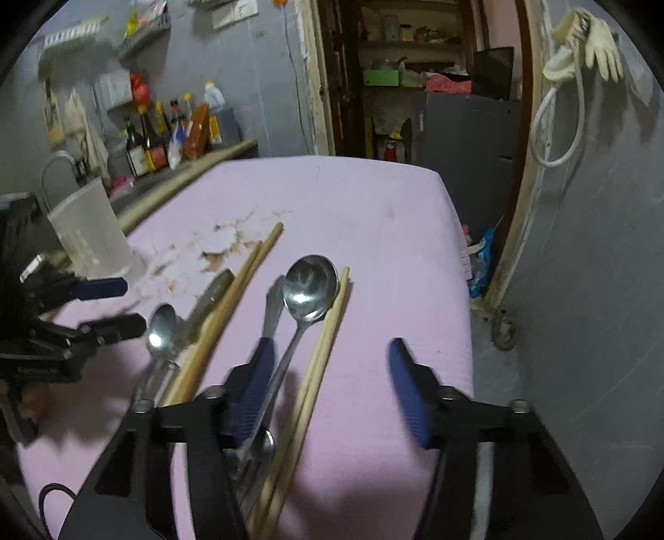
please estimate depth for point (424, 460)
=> 97 millimetres
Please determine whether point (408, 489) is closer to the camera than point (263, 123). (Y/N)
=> Y
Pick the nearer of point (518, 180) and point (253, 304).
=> point (253, 304)
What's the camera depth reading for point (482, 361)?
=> 859 millimetres
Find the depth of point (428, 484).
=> 87 millimetres
